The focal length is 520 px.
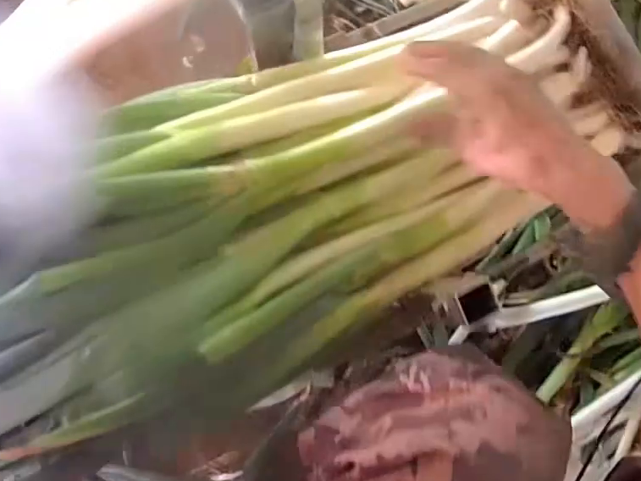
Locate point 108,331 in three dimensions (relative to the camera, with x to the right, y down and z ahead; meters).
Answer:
(-0.161, 0.074, 0.378)

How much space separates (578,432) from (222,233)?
0.616 m

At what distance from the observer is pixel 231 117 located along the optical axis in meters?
0.425

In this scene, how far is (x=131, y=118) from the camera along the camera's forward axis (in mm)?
440

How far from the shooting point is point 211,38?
812mm

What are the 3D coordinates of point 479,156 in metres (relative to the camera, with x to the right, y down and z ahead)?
(0.113, -0.054, 0.349)

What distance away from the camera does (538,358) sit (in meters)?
0.740

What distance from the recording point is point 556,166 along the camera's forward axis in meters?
0.317

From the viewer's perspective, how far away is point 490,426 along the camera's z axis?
0.901ft

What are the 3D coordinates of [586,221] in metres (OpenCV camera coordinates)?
(0.178, -0.007, 0.311)

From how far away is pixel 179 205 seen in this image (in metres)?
0.401

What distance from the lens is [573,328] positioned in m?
0.766

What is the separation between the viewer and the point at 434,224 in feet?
1.588
